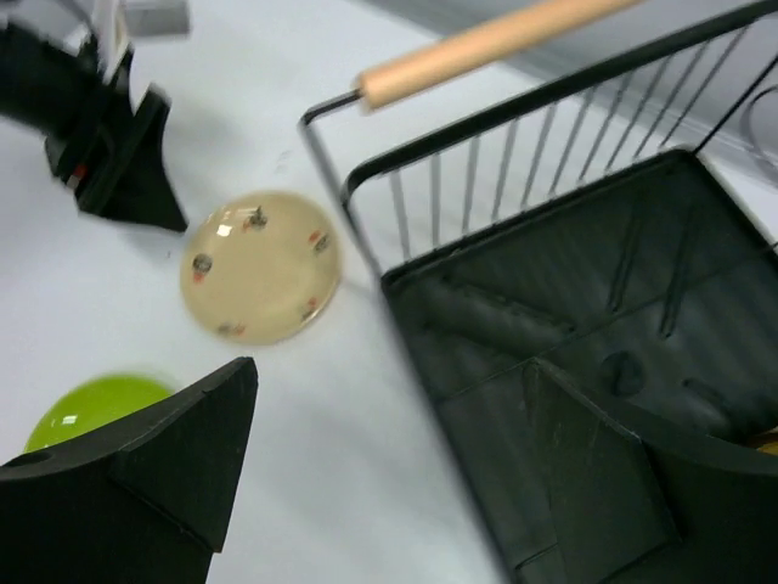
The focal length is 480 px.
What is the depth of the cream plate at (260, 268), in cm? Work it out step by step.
Real span ≈ 15.3 cm
Opposite edges: (203, 325), (320, 208)
Span in the image = √((320 − 203)² + (325 − 208)²) = 165 px
Depth = focal length × real span / span in the image = 480 × 15.3 / 165 = 44.5 cm
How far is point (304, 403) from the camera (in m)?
0.407
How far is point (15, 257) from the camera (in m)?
0.482
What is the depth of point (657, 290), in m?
0.397
